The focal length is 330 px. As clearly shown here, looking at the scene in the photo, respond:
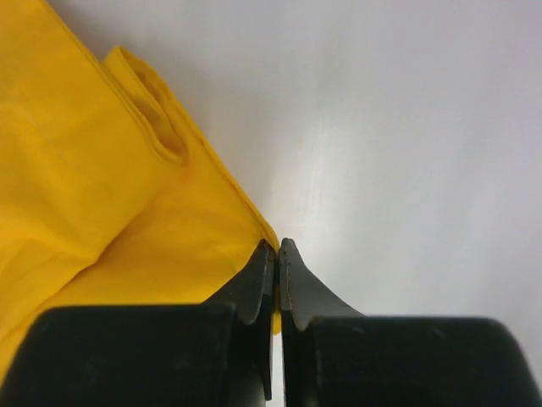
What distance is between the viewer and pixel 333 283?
0.27 meters

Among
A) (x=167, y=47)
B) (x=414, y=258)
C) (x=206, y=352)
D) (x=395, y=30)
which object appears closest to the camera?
(x=206, y=352)

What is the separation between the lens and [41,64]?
15.6 cm

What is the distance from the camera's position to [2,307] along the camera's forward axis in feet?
0.57

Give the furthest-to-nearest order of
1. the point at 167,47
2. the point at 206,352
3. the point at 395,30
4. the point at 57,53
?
the point at 395,30
the point at 167,47
the point at 57,53
the point at 206,352

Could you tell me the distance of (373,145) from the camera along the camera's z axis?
0.767 feet

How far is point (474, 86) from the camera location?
9.12 inches

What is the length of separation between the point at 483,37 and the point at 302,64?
126 mm

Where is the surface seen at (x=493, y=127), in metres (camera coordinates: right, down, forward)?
(0.165, -0.058, 0.247)

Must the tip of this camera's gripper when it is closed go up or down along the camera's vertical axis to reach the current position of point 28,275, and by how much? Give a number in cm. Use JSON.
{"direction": "down", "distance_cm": 1.9}

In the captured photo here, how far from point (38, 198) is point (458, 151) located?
27.4cm

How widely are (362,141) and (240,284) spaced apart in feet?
0.56

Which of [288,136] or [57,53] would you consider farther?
[288,136]

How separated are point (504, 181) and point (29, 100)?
0.33 metres

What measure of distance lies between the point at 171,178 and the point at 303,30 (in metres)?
0.12

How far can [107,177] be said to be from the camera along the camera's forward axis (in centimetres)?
16.7

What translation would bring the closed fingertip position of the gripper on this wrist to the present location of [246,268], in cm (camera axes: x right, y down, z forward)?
(-1.0, 0.1, -4.4)

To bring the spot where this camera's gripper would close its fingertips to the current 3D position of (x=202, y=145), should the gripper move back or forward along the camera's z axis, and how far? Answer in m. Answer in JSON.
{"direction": "forward", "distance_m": 0.034}

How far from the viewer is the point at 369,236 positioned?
262 mm

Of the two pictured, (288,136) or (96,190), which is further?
(288,136)

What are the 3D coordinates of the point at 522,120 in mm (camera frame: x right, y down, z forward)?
(189, -64, 250)

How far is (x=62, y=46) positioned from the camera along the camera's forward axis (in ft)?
0.52

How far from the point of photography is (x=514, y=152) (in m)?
0.26

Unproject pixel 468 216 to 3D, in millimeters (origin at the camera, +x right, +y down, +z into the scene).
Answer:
(162, 10, 274)

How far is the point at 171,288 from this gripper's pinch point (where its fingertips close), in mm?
72

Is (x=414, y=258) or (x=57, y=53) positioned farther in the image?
(x=414, y=258)

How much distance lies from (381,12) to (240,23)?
0.288ft
